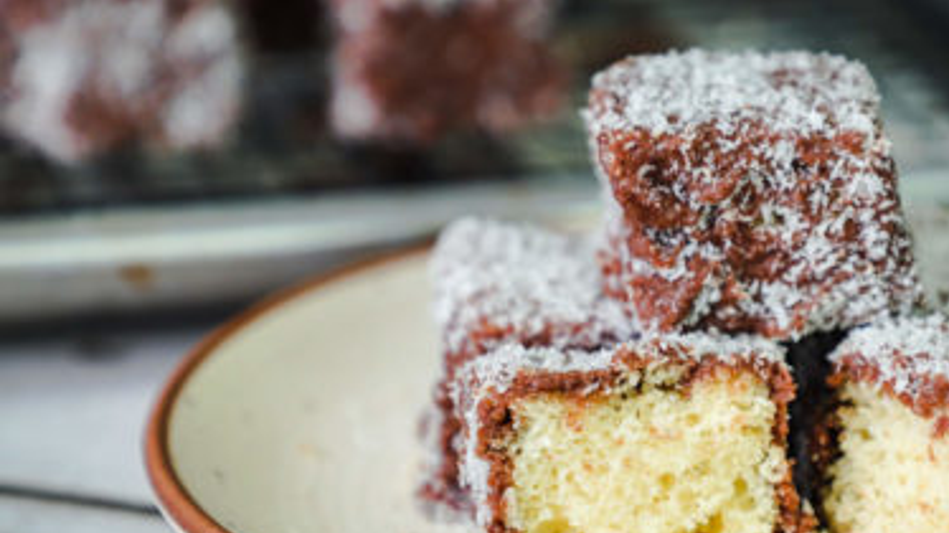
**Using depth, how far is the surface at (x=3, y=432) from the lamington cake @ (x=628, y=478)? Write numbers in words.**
fourteen centimetres

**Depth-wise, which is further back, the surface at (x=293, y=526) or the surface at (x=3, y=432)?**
the surface at (x=3, y=432)

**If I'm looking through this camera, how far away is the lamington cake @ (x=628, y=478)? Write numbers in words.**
thirty-five centimetres

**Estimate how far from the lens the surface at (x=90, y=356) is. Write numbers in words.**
forty-seven centimetres

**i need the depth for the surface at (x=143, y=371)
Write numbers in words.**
forty-six centimetres

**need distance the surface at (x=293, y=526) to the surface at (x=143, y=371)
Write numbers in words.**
ten centimetres

